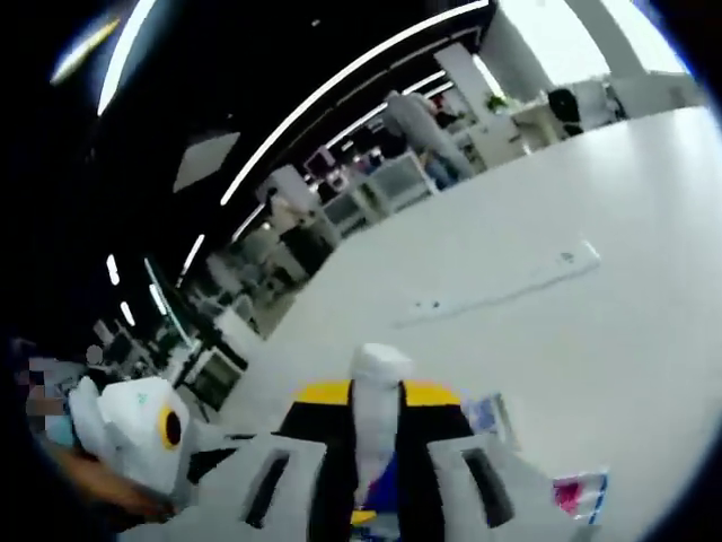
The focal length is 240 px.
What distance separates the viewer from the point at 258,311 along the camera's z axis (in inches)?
174.96

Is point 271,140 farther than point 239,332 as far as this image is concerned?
Yes

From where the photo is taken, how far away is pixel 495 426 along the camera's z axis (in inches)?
5.33

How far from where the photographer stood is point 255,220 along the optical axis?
491.3cm

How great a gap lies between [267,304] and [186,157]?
3229 mm

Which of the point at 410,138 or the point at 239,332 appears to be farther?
the point at 410,138

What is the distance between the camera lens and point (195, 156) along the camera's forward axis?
199.2cm

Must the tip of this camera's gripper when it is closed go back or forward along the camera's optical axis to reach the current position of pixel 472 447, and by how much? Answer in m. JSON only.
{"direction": "back", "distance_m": 0.072}

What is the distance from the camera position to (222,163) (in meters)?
2.69

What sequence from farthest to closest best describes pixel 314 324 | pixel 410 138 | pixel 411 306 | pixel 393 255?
1. pixel 410 138
2. pixel 393 255
3. pixel 314 324
4. pixel 411 306

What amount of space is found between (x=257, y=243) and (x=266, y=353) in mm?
4673

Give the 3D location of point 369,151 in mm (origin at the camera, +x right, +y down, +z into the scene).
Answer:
(-44, -1683, 2979)

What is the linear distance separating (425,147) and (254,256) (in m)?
4.02

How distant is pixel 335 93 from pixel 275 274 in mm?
3953

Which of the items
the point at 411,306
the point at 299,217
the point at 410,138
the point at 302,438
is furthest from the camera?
the point at 299,217

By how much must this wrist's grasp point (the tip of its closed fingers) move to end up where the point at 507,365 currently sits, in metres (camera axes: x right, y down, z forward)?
(0.117, 0.031, 0.063)

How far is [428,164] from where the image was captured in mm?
2059

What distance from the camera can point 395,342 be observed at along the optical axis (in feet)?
1.04

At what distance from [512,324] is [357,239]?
0.76 metres

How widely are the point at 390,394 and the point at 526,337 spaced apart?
16.9 cm

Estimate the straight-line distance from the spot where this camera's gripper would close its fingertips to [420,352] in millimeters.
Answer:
161

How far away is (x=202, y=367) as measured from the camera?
148.5cm

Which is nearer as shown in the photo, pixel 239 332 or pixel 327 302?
pixel 327 302

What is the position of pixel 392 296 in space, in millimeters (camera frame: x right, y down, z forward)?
(35, 39, 424)

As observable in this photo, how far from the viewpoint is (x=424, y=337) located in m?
0.29

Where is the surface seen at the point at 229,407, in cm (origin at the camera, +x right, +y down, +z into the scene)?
(-33.4, 30.9, 42.1)

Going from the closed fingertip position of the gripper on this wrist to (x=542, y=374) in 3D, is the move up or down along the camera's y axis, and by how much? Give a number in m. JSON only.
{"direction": "down", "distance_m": 0.032}
